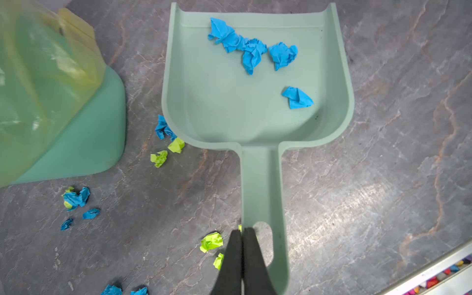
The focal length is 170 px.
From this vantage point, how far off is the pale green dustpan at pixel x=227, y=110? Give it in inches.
6.0 in
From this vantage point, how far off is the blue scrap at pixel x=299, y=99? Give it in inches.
5.8 in
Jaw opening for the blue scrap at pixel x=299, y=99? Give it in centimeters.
2.2 cm
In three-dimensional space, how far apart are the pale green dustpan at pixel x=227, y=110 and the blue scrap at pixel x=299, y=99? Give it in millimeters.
65 mm
